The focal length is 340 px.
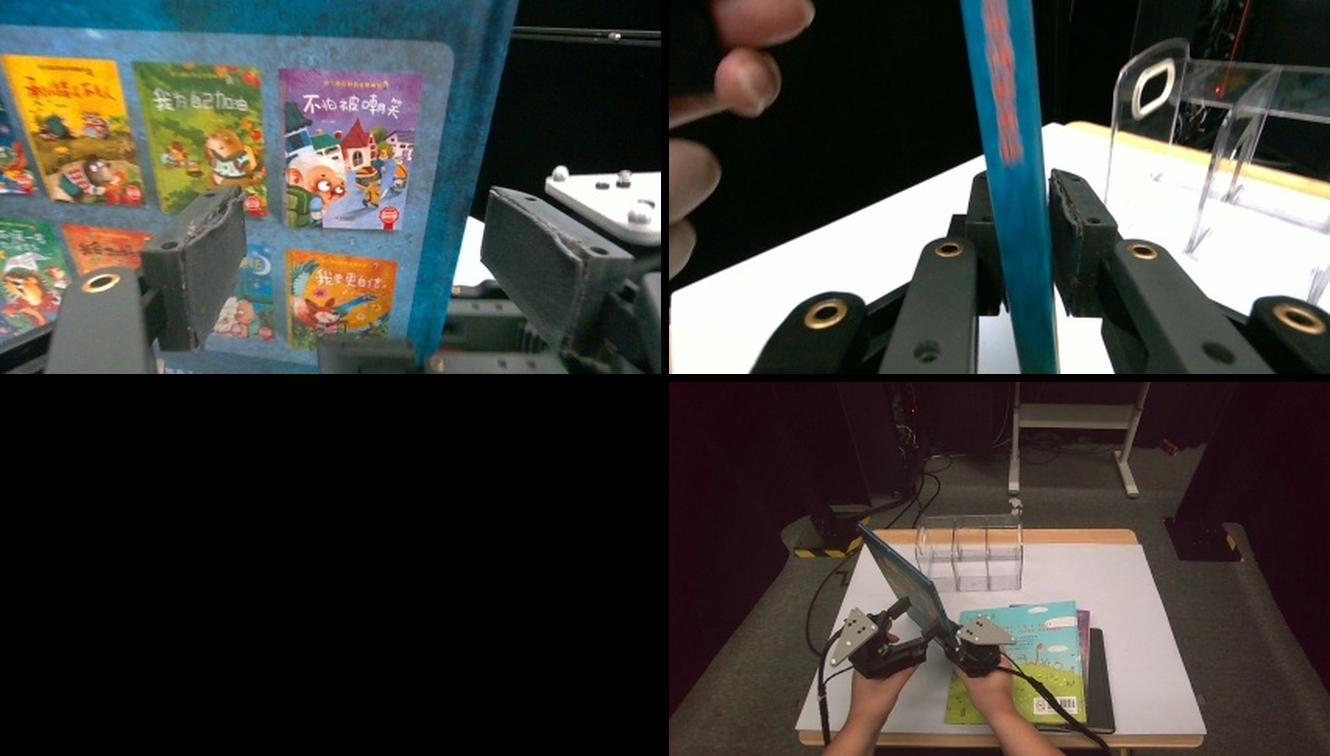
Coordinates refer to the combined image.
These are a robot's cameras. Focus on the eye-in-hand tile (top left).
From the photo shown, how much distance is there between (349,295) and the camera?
0.415 feet

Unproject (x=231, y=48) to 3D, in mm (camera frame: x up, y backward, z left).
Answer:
(33, -79, 23)

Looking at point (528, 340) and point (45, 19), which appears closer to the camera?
point (45, 19)

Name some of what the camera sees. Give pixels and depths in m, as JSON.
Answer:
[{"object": "back cover", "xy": [351, 118], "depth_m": 0.082}]

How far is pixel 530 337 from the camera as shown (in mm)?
148

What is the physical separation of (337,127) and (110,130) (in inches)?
2.46

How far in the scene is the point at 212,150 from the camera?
90 mm

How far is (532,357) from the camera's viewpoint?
0.392 ft

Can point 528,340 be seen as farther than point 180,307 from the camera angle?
Yes

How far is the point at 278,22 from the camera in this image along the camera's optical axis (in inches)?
2.98

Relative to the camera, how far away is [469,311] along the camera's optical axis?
0.506 feet

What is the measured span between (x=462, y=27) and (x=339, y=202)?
0.050 m

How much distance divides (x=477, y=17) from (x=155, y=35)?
0.241ft

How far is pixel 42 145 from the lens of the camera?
9.6 centimetres

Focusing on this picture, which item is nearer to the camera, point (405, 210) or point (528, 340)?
point (405, 210)

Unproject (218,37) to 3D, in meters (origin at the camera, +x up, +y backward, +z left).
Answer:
(0.035, -0.079, 0.026)

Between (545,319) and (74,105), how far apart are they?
0.135m

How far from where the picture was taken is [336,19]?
0.074 metres
